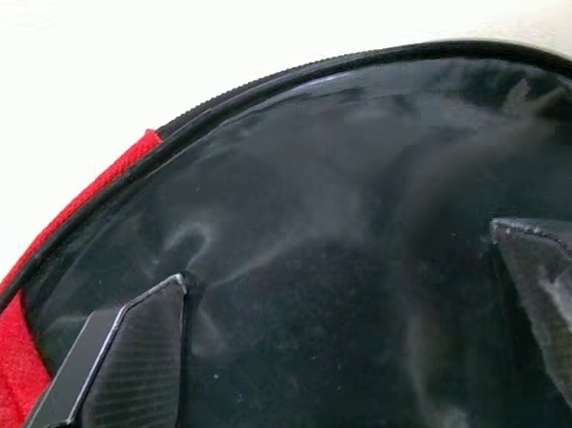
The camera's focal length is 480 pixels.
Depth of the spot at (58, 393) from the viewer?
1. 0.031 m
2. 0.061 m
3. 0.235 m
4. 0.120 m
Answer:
2. 0.061 m
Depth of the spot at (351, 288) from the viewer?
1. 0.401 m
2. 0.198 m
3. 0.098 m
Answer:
3. 0.098 m
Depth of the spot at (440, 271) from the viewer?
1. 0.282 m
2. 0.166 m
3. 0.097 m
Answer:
3. 0.097 m
